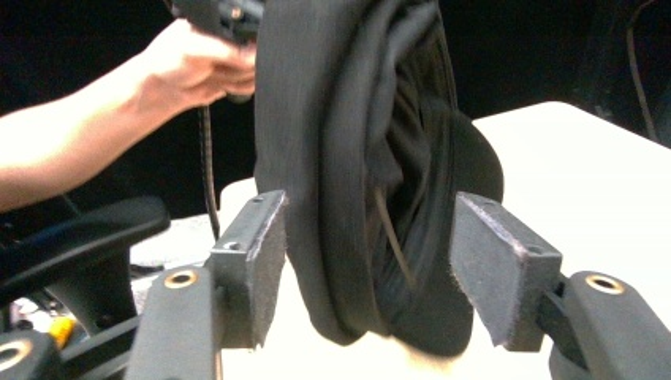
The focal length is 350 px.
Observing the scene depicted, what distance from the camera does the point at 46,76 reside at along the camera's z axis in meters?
0.987

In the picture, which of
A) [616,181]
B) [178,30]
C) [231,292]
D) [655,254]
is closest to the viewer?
[231,292]

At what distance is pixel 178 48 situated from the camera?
10.42 inches

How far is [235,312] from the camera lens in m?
0.071

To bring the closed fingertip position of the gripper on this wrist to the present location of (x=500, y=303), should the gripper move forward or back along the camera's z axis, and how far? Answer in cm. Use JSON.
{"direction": "back", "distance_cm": 3.5}

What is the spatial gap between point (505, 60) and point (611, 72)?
327 millimetres

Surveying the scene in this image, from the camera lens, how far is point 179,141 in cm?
111.6

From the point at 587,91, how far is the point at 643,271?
1.061m

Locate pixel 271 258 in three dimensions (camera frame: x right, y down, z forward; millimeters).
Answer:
(-16, 17, 84)

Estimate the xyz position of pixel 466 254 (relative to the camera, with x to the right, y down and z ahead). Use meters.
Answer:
(0.036, 0.018, 0.095)

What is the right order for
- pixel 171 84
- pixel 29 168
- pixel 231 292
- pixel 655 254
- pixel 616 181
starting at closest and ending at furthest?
pixel 231 292
pixel 171 84
pixel 655 254
pixel 29 168
pixel 616 181

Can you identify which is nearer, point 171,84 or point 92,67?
point 171,84

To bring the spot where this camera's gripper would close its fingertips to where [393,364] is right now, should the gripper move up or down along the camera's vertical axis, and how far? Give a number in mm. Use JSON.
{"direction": "down", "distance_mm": 139}

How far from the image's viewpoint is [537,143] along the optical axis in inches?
19.84

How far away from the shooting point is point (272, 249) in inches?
3.36

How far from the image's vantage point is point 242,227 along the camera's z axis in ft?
0.262

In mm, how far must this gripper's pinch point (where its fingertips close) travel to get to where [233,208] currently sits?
406

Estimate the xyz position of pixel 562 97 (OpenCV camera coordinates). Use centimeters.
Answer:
(78.6, -31.9, 117.9)

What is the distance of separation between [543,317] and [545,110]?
2.028ft

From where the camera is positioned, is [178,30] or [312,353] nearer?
[178,30]

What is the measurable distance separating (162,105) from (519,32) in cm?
109.6

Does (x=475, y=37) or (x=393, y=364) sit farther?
(x=475, y=37)

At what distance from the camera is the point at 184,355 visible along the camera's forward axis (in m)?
0.049

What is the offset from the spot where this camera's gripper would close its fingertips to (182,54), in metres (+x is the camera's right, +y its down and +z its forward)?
(-0.127, -0.112, 0.154)

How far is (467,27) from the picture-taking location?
101.2 cm

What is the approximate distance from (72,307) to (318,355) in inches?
15.55

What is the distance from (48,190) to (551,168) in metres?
0.620
